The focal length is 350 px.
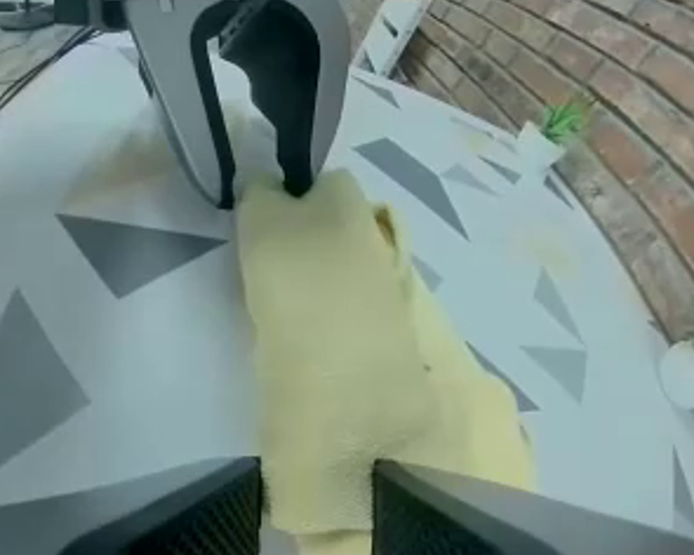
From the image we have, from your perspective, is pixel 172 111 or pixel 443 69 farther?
pixel 443 69

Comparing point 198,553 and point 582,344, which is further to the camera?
point 582,344

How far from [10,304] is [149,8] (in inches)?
5.10

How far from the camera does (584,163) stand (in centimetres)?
44.3

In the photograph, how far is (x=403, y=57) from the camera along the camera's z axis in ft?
3.255

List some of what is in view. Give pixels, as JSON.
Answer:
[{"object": "towel", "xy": [354, 335]}]

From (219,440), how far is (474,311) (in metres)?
0.160

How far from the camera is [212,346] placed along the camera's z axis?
0.420ft

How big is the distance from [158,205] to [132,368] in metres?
0.087

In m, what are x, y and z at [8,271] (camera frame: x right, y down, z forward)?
(-0.135, -0.003, 0.106)

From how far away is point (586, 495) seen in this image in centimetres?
15.4

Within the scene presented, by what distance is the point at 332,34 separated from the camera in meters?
0.154

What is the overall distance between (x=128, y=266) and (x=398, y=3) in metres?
1.152

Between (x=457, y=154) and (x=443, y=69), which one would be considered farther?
(x=443, y=69)

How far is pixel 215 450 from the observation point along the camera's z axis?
10.5 centimetres

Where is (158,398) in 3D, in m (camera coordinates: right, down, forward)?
(-0.064, 0.041, 0.107)

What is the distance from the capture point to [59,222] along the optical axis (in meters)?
0.130

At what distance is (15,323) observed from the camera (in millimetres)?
97
